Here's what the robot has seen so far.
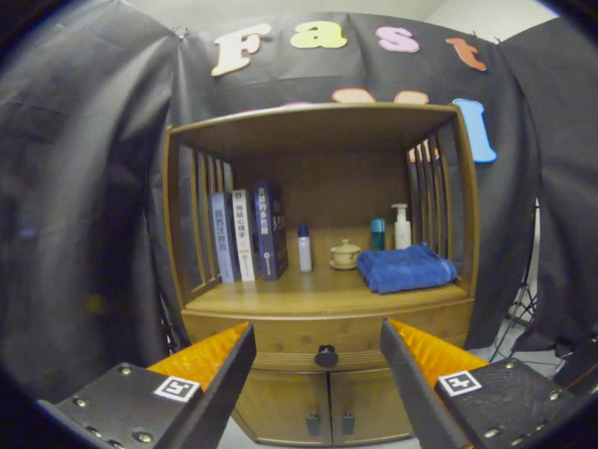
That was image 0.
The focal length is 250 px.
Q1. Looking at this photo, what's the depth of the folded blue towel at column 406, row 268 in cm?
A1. About 43.2 centimeters

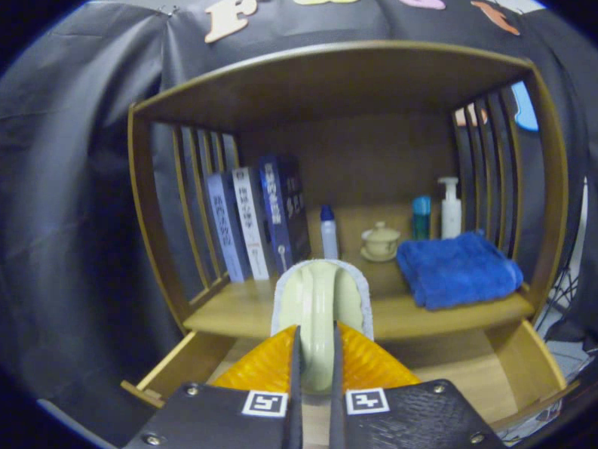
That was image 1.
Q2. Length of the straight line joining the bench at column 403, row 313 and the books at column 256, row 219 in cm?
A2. About 31.7 centimeters

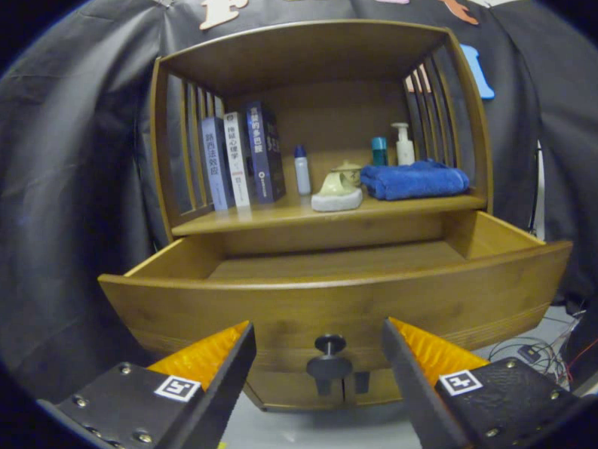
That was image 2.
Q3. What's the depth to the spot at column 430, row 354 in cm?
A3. About 9.1 centimeters

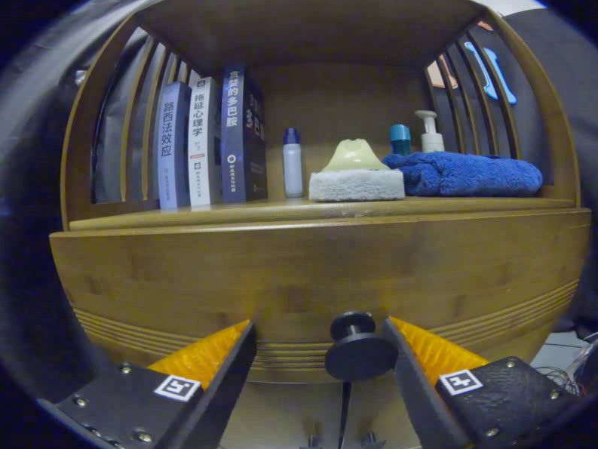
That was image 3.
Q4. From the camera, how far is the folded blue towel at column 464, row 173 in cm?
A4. About 19.0 centimeters

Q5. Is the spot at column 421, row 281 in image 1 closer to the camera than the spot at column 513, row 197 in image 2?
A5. Yes

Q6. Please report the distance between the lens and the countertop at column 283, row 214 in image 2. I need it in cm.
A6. About 39.5 centimeters

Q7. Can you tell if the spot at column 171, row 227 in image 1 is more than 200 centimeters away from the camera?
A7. No

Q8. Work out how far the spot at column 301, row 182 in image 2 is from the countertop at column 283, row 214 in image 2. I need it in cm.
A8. About 22.9 centimeters

